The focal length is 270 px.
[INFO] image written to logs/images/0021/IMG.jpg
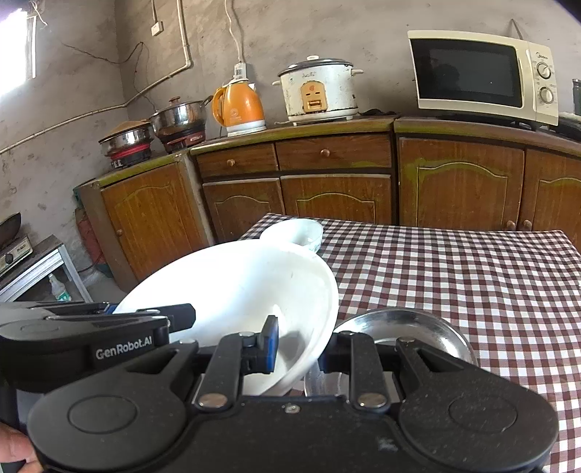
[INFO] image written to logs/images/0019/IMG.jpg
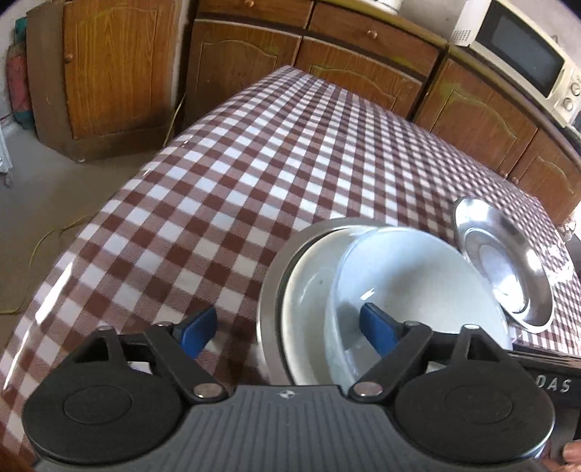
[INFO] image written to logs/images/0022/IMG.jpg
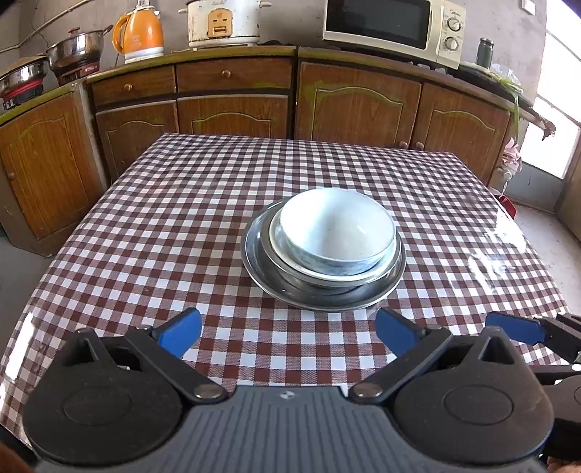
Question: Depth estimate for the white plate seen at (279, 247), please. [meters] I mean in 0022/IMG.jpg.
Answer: 0.285 meters

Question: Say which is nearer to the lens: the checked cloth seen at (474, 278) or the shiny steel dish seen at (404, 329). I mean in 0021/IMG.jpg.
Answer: the shiny steel dish

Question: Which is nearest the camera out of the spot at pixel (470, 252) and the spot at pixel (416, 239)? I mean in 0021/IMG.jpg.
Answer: the spot at pixel (470, 252)

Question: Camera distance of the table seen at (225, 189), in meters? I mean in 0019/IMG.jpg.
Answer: 0.229 meters

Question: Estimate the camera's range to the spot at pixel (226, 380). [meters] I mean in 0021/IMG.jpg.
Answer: 0.062 meters

